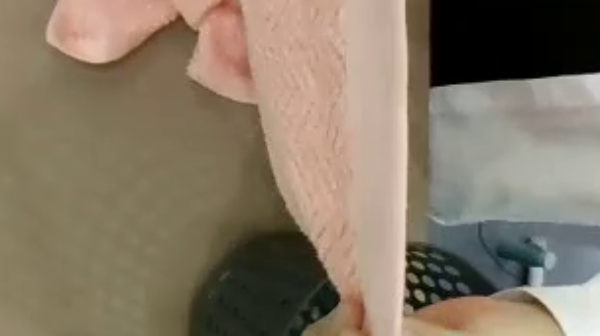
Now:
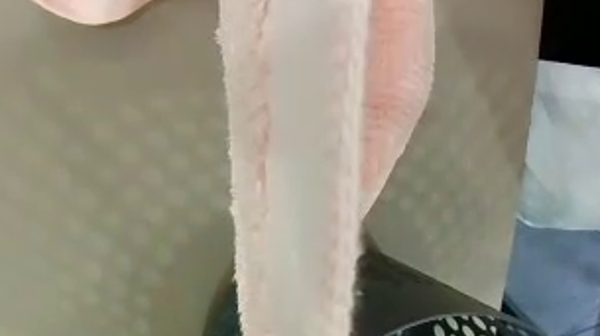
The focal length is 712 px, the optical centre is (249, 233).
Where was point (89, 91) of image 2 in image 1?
[92, 120]
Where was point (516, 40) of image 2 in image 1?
[415, 68]
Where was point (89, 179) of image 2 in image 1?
[93, 193]
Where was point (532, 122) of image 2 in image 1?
[431, 138]
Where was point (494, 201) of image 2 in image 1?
[411, 199]
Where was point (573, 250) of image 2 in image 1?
hidden
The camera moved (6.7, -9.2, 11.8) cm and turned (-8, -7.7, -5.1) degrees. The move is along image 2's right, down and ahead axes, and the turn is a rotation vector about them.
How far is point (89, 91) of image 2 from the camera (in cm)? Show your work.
Same point in image 1: (92, 120)
Lens distortion: small
Without the rotation = (92, 120) rotated by (8, 7.7, 5.1) degrees = (202, 9)
Disparity in x = 202 - 89 = 113 px
Pixels from centre = 202 - 249 = -47 px
Depth = (focal length · move right - pixels from centre · move ahead) / disparity = (712 · 6.7 - (-47) · 11.8) / 113 = (4770.4 - (-554.6)) / 113 = 5325 / 113 = 47.1 cm
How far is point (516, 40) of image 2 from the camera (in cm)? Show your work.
Same point in image 1: (415, 68)
Lens distortion: too large to triangulate
Depth by eye ≈ 54.9 cm
